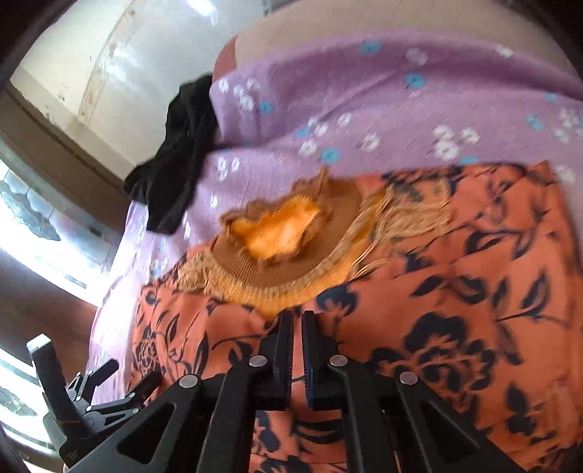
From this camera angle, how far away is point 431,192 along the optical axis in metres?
0.14

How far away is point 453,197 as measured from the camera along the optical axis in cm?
13.1

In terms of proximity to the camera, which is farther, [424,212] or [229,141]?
[229,141]

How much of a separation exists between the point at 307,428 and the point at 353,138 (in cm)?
24.9

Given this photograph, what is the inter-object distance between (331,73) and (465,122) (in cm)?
16.7

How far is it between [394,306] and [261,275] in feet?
0.37

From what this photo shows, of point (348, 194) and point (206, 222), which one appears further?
point (206, 222)

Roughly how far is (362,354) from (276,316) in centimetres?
7.4

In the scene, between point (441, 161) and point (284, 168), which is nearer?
point (441, 161)

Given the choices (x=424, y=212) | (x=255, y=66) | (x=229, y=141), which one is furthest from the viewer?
(x=229, y=141)

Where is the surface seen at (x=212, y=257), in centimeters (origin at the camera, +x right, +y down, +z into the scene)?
(-8.4, 2.1, 22.8)

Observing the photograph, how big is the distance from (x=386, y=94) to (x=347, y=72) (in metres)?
0.06

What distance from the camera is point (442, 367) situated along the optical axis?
81 mm

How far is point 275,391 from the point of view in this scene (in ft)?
0.21

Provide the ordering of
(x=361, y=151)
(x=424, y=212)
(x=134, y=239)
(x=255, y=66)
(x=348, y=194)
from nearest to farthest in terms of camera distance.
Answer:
1. (x=424, y=212)
2. (x=348, y=194)
3. (x=361, y=151)
4. (x=255, y=66)
5. (x=134, y=239)

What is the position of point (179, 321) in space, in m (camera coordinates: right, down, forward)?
(-0.111, 0.081, 0.190)

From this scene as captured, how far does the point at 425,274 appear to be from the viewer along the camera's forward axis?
110 millimetres

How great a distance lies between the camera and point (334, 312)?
11.8 cm

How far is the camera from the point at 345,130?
0.23m

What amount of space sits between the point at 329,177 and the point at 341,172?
0.02 m

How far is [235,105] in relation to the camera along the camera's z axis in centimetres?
30.5

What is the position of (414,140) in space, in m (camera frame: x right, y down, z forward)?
(0.113, -0.093, 0.175)

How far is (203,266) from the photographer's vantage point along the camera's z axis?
0.23 m
